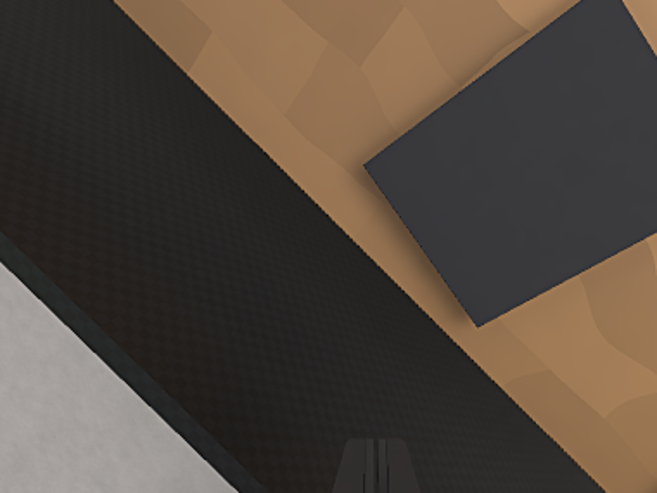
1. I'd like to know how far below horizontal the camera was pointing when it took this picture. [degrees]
around 63°
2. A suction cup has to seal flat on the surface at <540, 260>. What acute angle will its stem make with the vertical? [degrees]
around 0°
